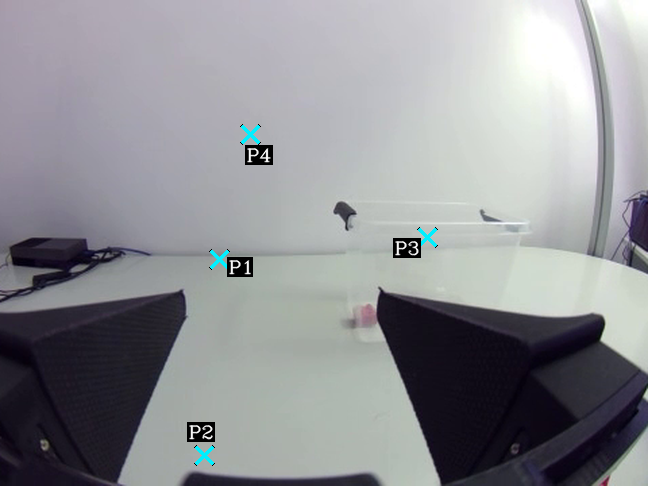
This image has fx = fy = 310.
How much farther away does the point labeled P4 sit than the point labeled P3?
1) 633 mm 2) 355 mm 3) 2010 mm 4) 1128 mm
2)
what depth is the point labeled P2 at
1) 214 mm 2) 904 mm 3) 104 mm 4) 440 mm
1)
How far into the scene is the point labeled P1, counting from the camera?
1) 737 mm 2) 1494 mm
1)
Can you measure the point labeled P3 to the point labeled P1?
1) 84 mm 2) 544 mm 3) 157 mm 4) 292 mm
2)
